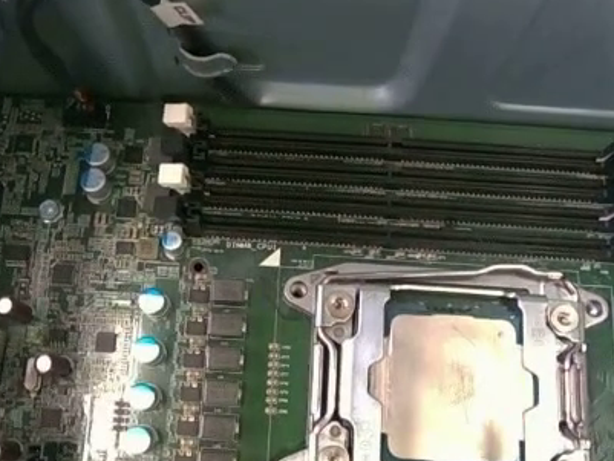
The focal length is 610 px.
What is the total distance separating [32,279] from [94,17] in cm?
8.1

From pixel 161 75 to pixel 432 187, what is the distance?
0.310 ft

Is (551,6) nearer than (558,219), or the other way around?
(551,6)

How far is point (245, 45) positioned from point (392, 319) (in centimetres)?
9.4

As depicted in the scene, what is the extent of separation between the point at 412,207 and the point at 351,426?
73 mm

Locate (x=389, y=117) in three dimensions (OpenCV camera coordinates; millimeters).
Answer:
(27, -38, 211)

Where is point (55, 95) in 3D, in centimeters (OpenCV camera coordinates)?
(-8.5, -4.5, 20.6)

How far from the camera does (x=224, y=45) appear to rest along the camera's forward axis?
0.19m

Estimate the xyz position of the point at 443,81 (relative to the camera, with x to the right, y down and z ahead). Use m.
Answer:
(0.042, -0.046, 0.197)

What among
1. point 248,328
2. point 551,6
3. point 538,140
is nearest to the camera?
point 551,6

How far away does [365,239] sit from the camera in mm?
197

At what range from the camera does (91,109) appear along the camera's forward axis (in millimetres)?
196

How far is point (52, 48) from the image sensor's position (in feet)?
0.59

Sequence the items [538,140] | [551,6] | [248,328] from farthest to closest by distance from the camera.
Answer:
1. [538,140]
2. [248,328]
3. [551,6]

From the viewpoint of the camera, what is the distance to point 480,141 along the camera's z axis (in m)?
0.21

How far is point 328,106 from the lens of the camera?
0.21 m

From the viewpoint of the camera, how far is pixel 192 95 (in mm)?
206

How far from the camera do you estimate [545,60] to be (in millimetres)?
185

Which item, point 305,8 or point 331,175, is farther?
point 331,175

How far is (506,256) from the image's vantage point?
19.8 cm

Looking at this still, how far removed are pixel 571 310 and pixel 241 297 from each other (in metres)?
0.10

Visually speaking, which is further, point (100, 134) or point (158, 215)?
point (100, 134)

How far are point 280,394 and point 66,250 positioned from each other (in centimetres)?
8.2
